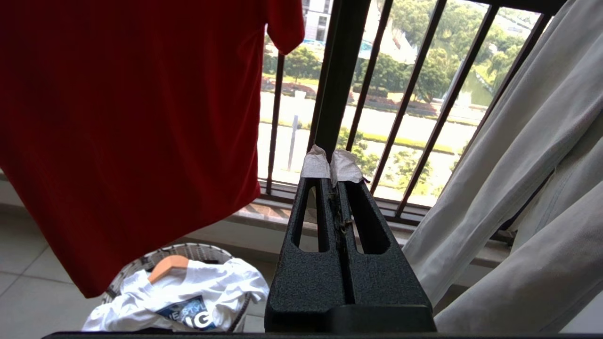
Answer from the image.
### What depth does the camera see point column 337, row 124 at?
97.7 centimetres

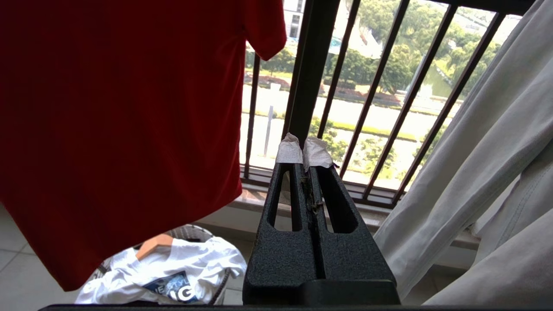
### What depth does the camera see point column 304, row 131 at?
103.5 centimetres

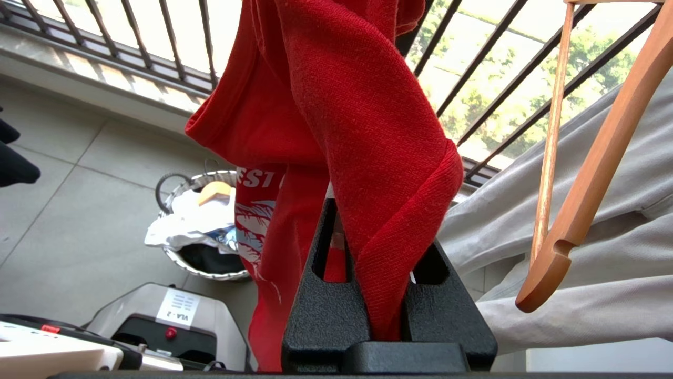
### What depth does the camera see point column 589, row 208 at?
21.8 centimetres

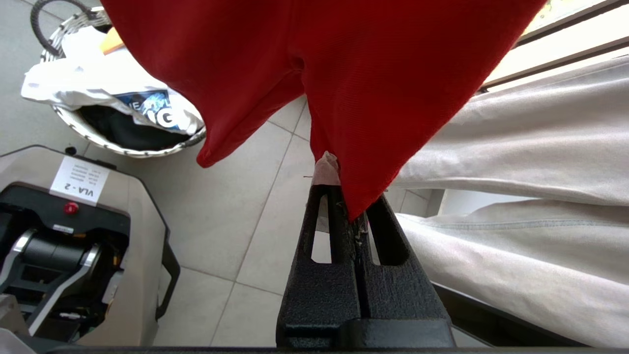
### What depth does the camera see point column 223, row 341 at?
116.3 centimetres

